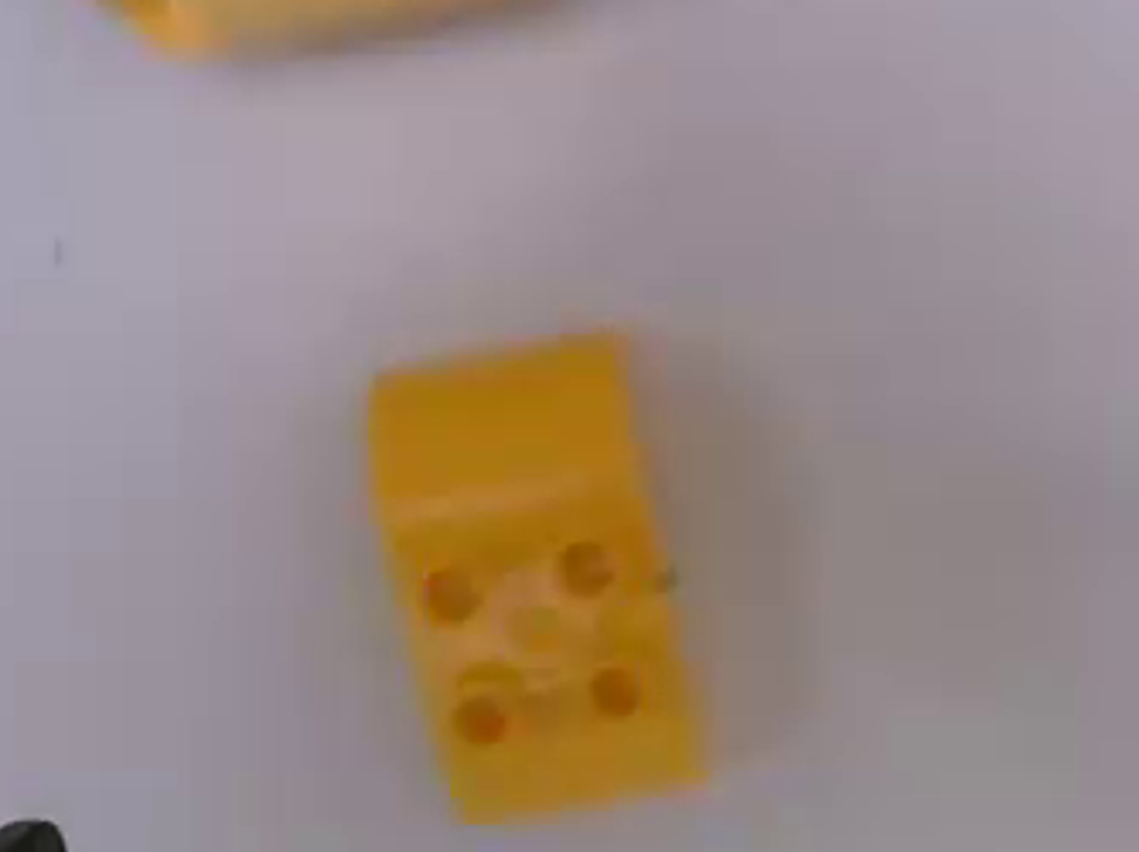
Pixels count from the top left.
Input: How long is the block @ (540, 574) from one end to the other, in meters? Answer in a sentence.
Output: The actual length of the block @ (540, 574) is close to 0.056 meters.
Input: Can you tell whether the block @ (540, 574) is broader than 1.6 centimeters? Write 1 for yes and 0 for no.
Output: 1
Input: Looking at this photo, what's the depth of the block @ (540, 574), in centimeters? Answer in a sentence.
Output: Looking through the camera, the block @ (540, 574) is about 15.2 centimeters away.
